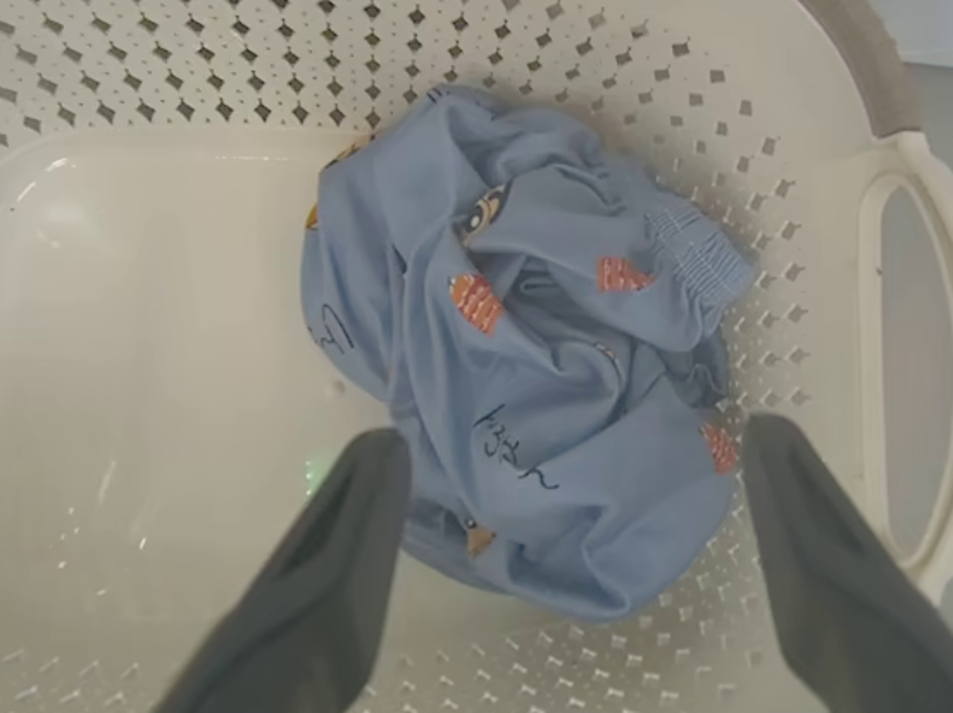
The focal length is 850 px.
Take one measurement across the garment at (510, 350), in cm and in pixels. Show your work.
True size ~ 14.1 cm
Edge pixels: (303, 299), (718, 402)
Size in pixels = sqrt((718 - 303)**2 + (402 - 299)**2) = 428 px
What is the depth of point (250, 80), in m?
0.27
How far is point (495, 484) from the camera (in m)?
0.23
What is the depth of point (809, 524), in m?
0.09
